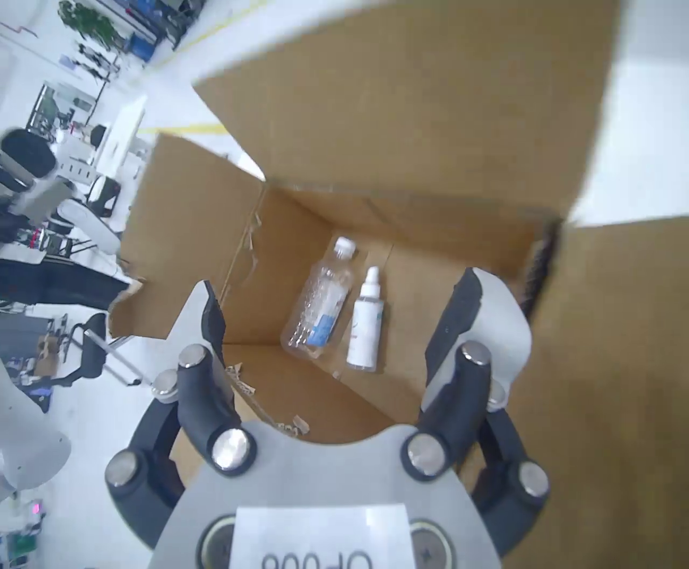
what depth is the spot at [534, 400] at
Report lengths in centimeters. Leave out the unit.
11.7
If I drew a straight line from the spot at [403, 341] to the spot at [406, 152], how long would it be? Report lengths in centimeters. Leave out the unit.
24.7
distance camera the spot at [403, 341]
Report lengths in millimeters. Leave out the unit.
342
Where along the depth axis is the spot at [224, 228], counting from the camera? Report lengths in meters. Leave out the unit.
0.313
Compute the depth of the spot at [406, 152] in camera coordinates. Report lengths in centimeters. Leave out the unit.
16.8
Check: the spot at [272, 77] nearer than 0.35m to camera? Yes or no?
yes
